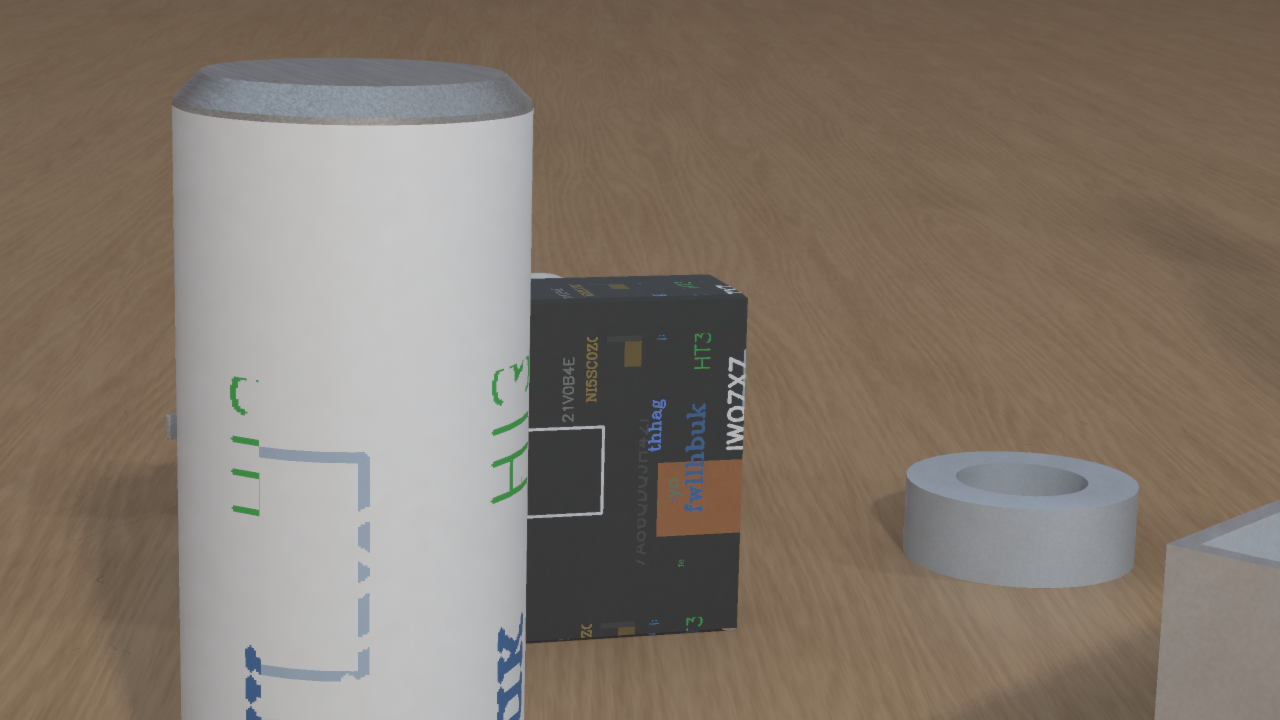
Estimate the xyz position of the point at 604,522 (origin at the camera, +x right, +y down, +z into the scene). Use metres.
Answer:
(-0.008, 0.035, 0.522)

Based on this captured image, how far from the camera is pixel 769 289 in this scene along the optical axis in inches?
37.54

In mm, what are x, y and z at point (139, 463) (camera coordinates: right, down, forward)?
(-136, 28, 667)

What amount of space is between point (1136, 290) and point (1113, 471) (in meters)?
0.378

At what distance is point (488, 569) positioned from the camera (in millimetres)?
362

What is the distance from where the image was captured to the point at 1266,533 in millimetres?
360

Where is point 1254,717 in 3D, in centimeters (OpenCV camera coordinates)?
(8.5, 4.9, 33.9)

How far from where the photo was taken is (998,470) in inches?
24.09

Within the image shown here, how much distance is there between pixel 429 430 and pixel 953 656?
0.674ft

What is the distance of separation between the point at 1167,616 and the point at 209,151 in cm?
15.0

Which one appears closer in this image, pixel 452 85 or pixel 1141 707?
pixel 452 85

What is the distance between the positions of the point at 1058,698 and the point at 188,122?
9.26 inches

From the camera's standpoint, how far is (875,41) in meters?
2.215

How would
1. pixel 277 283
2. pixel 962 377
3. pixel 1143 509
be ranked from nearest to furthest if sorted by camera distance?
pixel 277 283
pixel 1143 509
pixel 962 377

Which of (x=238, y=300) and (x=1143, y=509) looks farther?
(x=1143, y=509)

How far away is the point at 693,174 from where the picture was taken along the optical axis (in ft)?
4.212

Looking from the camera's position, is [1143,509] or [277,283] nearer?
[277,283]

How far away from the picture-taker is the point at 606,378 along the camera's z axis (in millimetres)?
516

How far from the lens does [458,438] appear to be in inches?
13.89

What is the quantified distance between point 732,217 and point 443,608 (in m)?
0.791

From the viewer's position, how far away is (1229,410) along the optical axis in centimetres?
76.3

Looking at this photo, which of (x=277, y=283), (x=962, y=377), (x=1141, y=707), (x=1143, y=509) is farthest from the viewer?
(x=962, y=377)

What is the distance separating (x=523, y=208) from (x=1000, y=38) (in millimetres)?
1981
